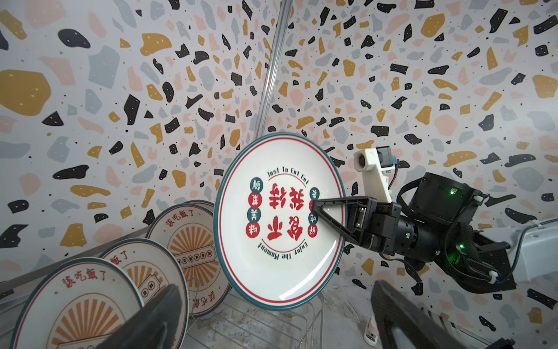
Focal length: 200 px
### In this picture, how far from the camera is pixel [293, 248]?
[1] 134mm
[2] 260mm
2

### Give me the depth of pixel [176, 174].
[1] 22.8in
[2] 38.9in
1

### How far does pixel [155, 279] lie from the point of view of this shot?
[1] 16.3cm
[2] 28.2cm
2

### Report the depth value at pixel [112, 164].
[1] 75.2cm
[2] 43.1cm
2

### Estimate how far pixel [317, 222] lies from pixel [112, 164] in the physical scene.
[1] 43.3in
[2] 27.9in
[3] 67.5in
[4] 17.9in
4

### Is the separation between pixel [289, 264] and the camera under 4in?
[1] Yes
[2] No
2

